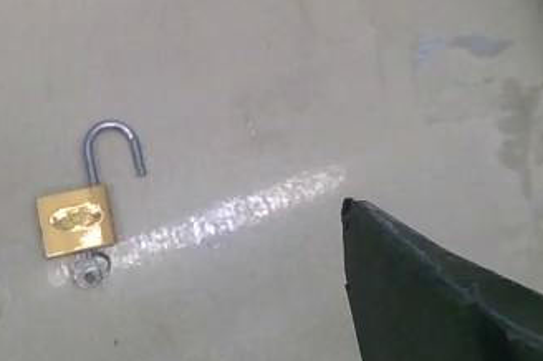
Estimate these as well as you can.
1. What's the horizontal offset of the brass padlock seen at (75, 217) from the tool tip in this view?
Left: 5.0 centimeters.
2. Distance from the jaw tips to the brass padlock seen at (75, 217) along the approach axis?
9.6 centimeters.
